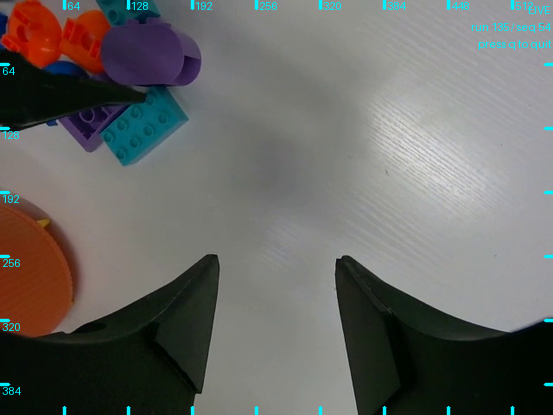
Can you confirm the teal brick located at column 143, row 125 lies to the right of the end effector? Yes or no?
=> no
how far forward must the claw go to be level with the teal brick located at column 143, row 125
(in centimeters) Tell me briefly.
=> Still 13.9 cm.
